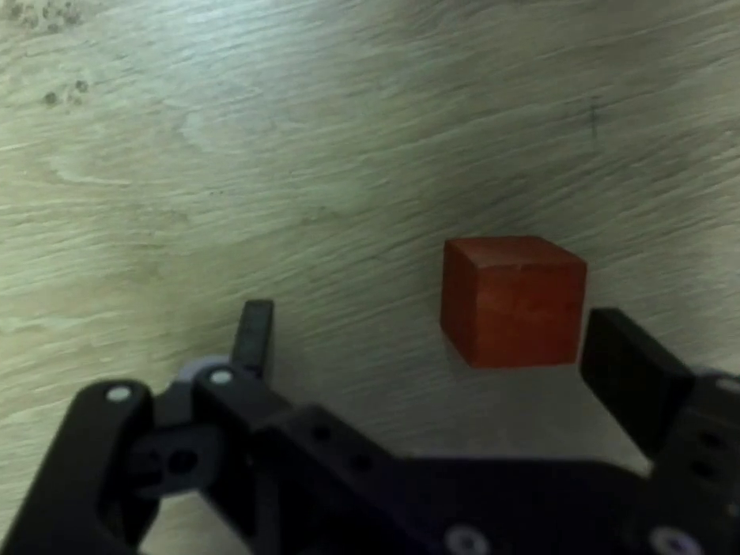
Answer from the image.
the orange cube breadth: 5.2 cm
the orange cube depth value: 18.8 cm
